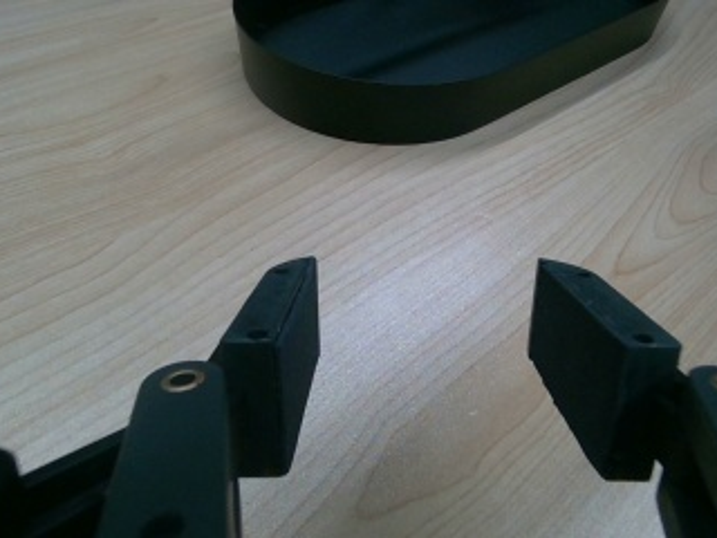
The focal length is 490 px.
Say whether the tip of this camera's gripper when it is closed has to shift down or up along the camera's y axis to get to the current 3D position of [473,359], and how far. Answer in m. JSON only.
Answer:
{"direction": "down", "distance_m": 0.023}

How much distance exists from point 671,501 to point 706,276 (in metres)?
0.148

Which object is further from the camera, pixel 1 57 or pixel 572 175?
pixel 1 57

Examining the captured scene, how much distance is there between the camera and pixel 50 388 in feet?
0.479

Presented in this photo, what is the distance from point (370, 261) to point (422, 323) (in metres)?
0.032

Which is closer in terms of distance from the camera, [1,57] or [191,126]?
[191,126]

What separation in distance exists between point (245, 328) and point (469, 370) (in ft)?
0.309

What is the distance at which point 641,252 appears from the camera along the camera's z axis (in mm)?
186

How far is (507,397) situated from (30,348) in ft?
0.489

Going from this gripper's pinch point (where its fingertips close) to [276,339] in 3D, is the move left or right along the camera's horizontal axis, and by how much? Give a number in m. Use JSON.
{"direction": "left", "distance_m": 0.027}

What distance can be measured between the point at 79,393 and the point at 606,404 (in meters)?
0.141

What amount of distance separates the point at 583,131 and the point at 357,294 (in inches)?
5.97

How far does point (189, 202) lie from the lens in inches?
7.72

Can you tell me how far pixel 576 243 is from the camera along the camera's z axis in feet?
0.618

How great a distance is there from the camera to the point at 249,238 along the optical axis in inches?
7.29

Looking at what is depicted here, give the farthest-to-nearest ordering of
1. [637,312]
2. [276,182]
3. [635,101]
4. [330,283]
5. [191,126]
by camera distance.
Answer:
1. [635,101]
2. [191,126]
3. [276,182]
4. [330,283]
5. [637,312]

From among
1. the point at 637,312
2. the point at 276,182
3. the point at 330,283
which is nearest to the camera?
the point at 637,312

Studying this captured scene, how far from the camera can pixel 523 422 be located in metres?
0.142

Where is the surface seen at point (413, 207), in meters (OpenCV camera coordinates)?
(0.023, -0.025, 0.198)

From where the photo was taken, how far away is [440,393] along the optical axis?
0.484ft

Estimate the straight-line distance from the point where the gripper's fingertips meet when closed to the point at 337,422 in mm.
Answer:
52

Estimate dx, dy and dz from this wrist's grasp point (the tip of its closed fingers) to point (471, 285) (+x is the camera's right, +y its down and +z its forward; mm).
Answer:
(26, 0, 62)

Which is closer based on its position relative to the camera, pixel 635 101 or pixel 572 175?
pixel 572 175

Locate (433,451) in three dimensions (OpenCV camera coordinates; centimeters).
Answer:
(2.1, 5.2, 13.6)

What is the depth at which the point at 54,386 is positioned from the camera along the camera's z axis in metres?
0.147

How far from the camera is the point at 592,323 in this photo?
3.04 inches

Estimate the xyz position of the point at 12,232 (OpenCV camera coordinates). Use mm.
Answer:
(-128, -14, 184)
